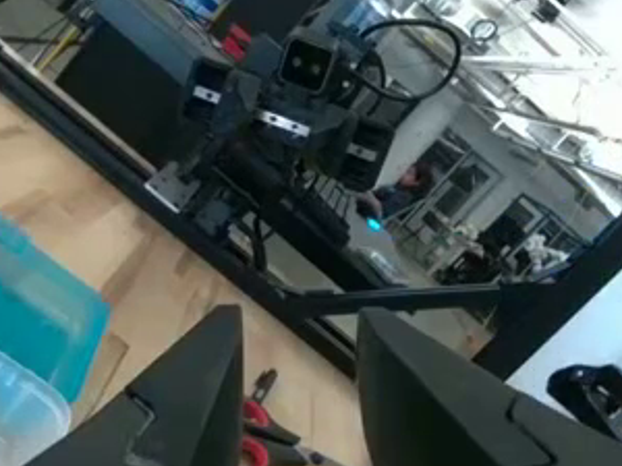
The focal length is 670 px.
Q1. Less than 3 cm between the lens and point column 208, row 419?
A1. No

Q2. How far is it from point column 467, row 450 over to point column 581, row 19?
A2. Around 438.3 cm

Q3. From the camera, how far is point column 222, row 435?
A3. Around 7.7 cm

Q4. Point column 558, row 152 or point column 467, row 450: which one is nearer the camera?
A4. Point column 467, row 450

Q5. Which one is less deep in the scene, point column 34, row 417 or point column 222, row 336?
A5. Point column 222, row 336

